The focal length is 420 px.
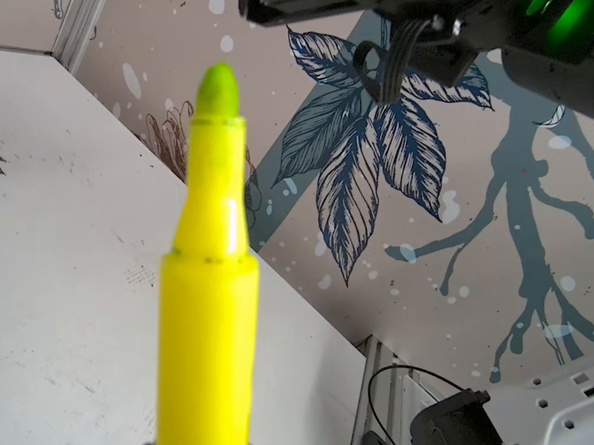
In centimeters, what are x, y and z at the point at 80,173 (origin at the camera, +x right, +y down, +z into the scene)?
(-27.8, -6.0, 49.5)

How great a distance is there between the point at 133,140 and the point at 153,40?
0.173 meters

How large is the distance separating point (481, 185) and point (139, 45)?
570 mm

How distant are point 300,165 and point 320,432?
0.363 meters

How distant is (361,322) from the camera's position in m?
0.725

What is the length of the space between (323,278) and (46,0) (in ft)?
2.105

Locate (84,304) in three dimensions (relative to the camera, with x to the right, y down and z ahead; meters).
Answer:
(-0.197, 0.072, 0.358)

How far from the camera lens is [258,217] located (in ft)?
2.379

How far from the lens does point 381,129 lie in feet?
2.101

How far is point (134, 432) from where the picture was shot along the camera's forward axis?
0.311 meters

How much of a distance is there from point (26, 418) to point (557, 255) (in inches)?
24.98

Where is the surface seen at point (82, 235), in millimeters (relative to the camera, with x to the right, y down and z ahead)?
(-233, 13, 418)

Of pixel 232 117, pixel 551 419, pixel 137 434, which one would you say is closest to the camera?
pixel 232 117

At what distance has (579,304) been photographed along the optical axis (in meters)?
0.644

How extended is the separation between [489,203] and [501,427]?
1.077 ft

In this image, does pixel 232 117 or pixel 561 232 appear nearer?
pixel 232 117

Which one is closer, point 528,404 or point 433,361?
point 528,404

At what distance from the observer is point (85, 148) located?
1.784 ft

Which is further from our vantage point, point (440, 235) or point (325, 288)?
point (325, 288)

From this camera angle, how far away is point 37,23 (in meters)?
0.644

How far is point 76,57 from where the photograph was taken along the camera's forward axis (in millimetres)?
731

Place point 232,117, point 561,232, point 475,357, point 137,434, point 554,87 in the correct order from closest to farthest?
point 232,117
point 554,87
point 137,434
point 561,232
point 475,357

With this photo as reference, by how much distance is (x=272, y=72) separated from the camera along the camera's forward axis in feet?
2.155
